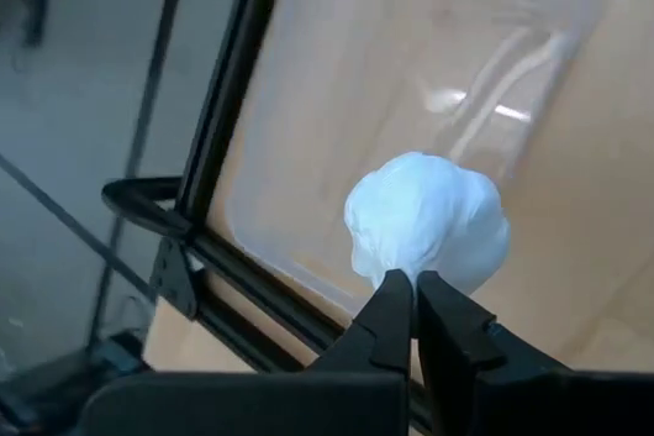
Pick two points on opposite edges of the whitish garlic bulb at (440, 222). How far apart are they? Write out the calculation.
True size ≈ 5.6 cm
Opposite edges: (344, 216), (509, 227)
Size in pixels = sqrt((509 - 344)^2 + (227 - 216)^2) = 165 px
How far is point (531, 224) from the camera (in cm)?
24.6
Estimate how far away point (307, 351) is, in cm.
32.9
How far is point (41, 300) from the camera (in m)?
2.120
